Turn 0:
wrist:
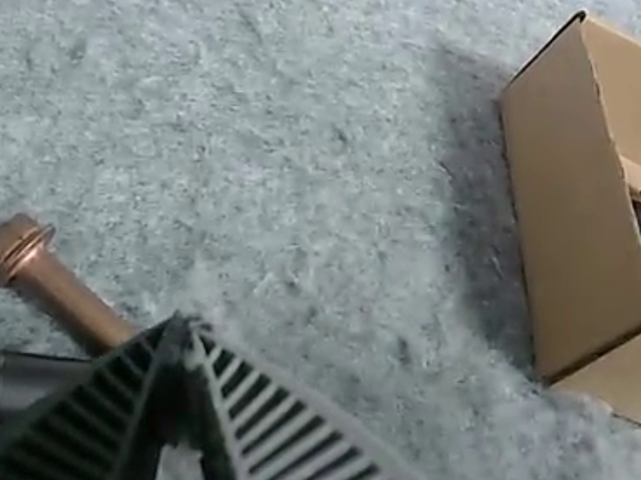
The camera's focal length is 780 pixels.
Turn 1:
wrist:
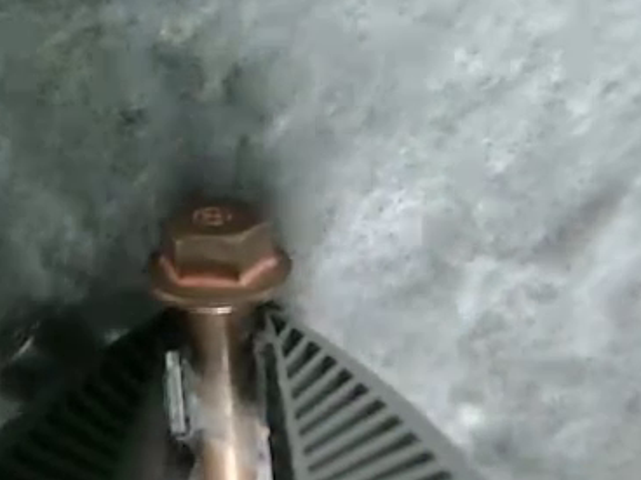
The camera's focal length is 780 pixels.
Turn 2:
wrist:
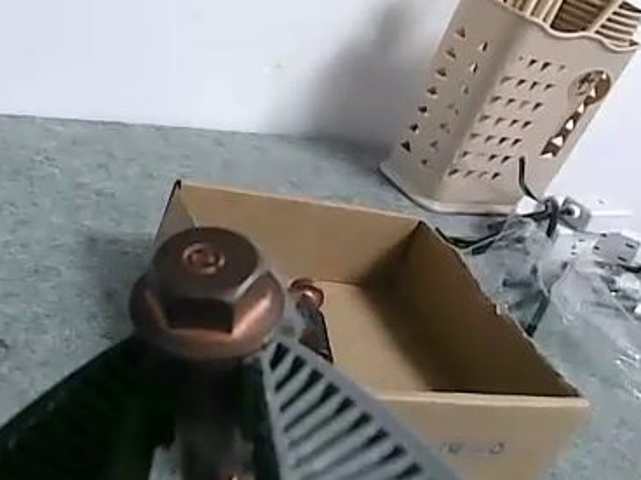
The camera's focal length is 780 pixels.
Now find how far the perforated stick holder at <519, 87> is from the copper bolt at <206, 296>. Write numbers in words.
five hundred thirty-four millimetres
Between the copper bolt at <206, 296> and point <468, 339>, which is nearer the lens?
the copper bolt at <206, 296>
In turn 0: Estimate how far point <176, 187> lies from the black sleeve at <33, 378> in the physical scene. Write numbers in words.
eighty-five millimetres
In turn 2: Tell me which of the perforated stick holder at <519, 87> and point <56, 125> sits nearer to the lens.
point <56, 125>
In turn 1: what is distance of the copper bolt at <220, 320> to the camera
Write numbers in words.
one hundred seven millimetres
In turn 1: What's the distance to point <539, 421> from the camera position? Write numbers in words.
one hundred thirty-two millimetres
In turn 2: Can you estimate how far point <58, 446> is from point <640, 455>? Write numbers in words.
three hundred ninety-two millimetres
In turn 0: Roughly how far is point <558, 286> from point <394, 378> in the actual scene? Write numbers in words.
seventy-five millimetres
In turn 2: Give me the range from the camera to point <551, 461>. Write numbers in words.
three hundred fifty-seven millimetres
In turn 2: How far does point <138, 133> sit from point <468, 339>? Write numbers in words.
two hundred sixty-two millimetres
